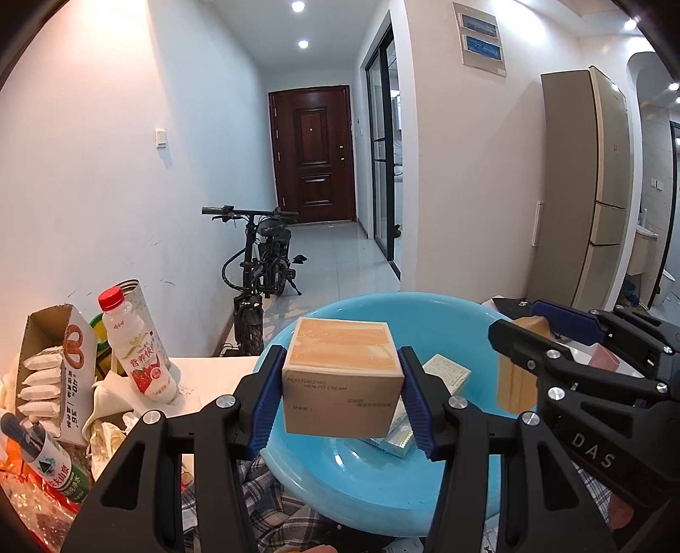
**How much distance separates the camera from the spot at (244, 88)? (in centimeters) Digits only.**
195.3

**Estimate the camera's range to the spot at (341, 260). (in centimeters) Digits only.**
268.1

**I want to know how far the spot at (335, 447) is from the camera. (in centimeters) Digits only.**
25.7

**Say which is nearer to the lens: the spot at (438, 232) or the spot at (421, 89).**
spot at (421, 89)

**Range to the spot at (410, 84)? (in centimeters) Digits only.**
107.2

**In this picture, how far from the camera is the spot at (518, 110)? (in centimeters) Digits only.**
103.5

